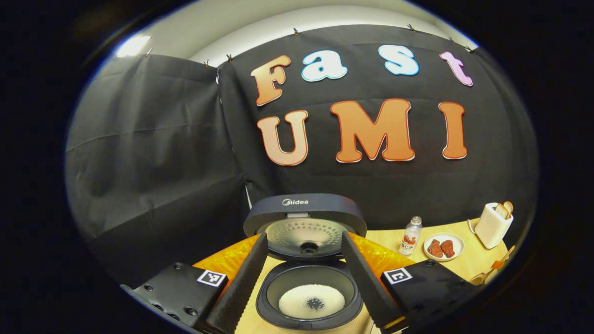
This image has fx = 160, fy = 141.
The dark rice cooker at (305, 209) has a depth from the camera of 0.194 meters.
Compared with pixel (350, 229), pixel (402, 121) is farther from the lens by 0.306 meters.
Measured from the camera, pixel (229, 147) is 1.026 meters away.
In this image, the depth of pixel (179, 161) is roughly 0.656 meters.
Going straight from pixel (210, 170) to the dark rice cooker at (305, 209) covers 0.832 meters.
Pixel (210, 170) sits 0.842 meters from the camera.
